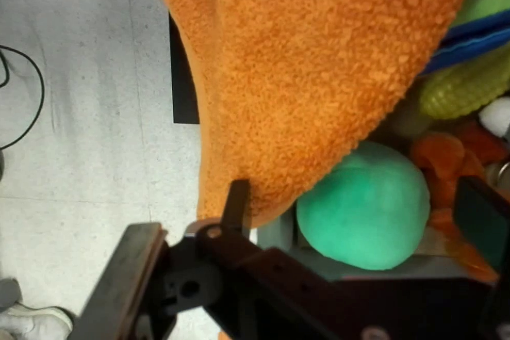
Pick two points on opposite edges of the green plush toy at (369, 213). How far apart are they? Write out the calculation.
True size ≈ 6.5 cm
Opposite edges: (322, 255), (419, 170)
Size in the image = sqrt((419 - 322)^2 + (255 - 170)^2) = 129 px
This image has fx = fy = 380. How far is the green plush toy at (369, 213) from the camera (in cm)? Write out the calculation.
Depth = focal length * true size / size in the image = 380 * 6.5 / 129 = 19.1 cm
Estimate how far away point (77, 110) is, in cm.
84.7
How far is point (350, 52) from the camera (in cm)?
12.8
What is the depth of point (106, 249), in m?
0.903
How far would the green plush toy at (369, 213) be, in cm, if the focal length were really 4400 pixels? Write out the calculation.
Depth = focal length * true size / size in the image = 4400 * 6.5 / 129 = 221.7 cm
